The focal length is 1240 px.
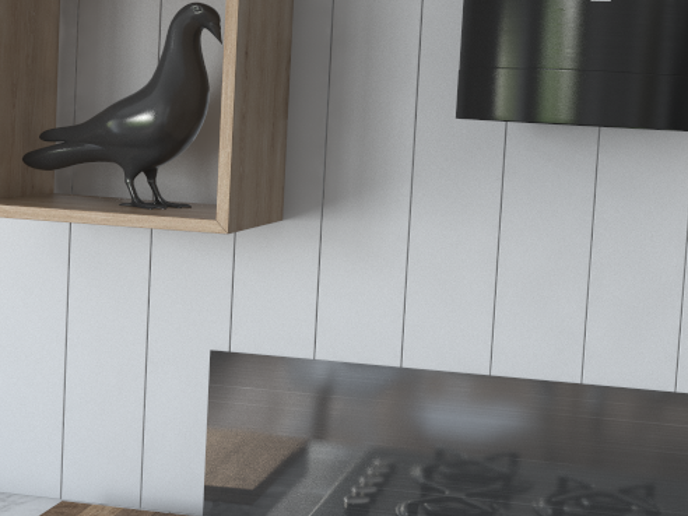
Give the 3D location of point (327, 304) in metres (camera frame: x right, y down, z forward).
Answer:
(-0.03, 0.08, 2.13)

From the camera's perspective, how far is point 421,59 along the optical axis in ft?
6.73

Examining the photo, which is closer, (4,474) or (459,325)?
(459,325)

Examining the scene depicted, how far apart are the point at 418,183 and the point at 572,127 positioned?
0.89ft

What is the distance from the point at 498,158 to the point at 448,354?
34 cm

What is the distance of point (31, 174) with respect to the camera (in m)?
2.14

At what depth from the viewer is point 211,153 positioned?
2152 mm

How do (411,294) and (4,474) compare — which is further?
(4,474)

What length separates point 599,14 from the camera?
1.58m

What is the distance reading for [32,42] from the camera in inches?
82.8

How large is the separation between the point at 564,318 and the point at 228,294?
582 mm

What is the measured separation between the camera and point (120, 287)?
2.21 m

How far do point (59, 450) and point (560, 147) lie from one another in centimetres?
105

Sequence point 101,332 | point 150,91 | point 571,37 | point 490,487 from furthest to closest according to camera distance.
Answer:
point 101,332, point 490,487, point 150,91, point 571,37

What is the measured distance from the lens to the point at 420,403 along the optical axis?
6.92ft

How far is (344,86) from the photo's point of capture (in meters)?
2.08

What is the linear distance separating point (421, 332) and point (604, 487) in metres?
0.40

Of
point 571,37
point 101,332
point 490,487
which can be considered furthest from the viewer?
point 101,332

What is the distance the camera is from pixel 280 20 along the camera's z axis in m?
2.02

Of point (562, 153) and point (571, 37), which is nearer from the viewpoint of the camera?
point (571, 37)

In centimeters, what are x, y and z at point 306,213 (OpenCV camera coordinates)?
(-6, -8, 212)

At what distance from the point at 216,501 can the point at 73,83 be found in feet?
2.56

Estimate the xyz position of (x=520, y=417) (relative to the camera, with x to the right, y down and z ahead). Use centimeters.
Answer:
(30, 27, 207)
